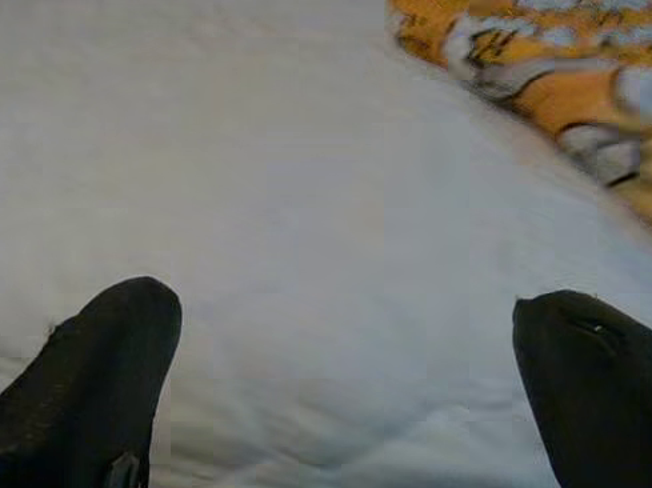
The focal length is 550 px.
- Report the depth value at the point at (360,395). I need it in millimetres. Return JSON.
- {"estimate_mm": 311}
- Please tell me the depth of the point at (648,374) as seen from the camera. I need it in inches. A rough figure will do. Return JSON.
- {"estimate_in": 3}
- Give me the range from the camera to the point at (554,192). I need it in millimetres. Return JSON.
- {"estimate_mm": 467}
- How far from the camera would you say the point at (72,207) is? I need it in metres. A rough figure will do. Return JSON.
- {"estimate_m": 0.41}
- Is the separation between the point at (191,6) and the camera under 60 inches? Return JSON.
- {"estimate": true}
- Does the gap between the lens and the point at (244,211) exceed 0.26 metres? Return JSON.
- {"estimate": true}
